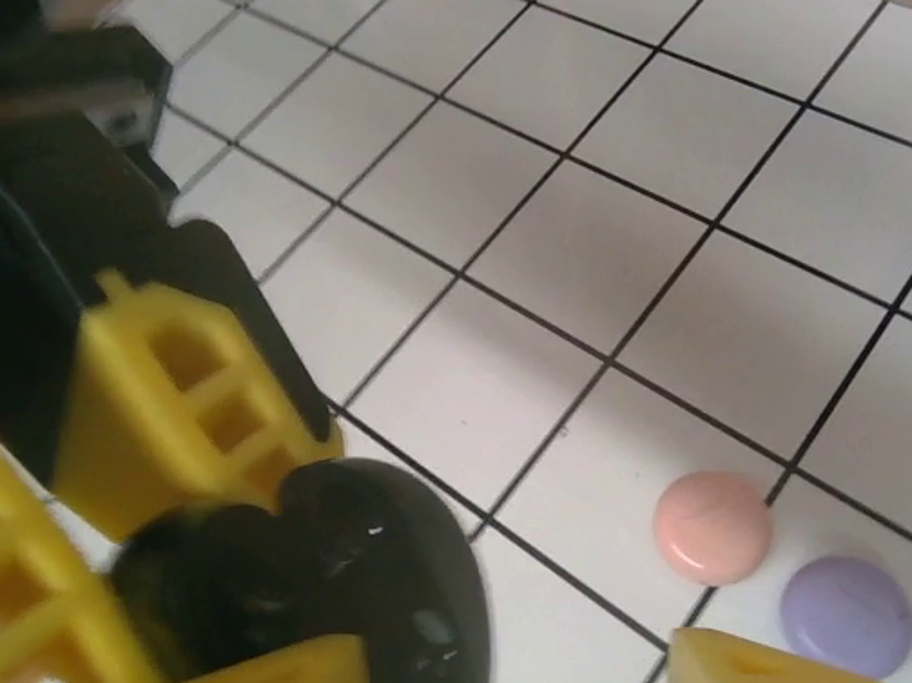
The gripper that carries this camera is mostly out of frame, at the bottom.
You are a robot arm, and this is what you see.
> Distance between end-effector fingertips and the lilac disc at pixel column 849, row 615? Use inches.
9.2 in in a straight line.
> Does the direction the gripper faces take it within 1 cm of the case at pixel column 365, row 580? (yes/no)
no
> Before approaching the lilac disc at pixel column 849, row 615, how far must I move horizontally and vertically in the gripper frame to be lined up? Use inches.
Shift 5.3 in right and 4.9 in down.
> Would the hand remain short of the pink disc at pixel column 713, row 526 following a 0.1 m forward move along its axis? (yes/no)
yes
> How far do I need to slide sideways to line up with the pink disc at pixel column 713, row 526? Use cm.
Close to 8.7 cm right.
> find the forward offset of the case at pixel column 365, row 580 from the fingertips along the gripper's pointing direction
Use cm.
1.1 cm more.
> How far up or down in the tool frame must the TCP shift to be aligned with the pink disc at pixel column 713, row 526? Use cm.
Go 10.7 cm down.
